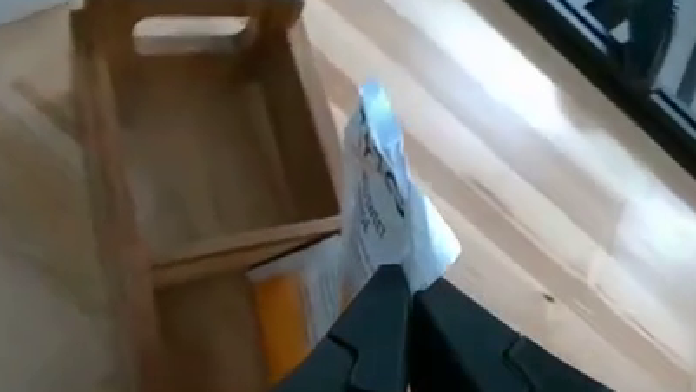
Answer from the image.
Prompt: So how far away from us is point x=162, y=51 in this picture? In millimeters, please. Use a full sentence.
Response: Seen from the camera, point x=162, y=51 lies at a depth of 226 millimeters.

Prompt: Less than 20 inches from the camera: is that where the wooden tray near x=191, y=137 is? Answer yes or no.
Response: yes

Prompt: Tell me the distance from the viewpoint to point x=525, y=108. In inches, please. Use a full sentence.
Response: Point x=525, y=108 is at a depth of 12.1 inches.

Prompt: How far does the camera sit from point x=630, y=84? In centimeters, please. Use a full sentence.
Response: Measured from the camera, point x=630, y=84 is 32.3 centimeters away.

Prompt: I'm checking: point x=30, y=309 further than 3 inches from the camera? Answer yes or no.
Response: yes

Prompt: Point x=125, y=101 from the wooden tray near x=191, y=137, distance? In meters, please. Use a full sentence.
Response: Measured in 3D, the distance from point x=125, y=101 to the wooden tray near x=191, y=137 is 0.028 meters.

